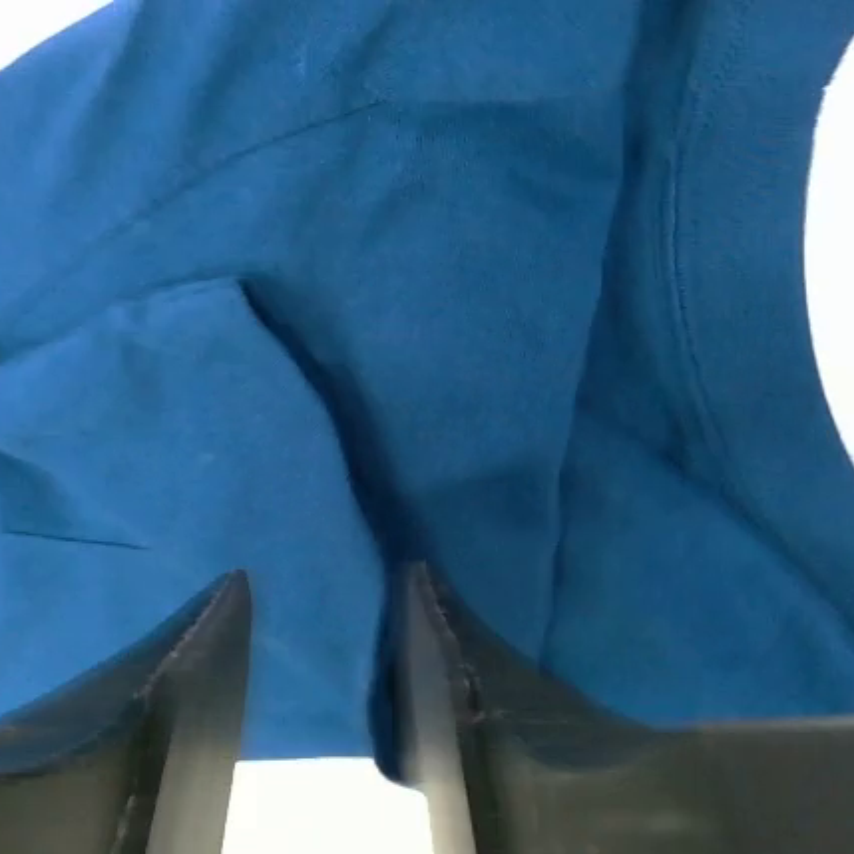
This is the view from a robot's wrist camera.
Current distance from fingertips to the blue cloth @ (305,293)?
(A) 3.5 centimetres
(B) 6.3 centimetres
B
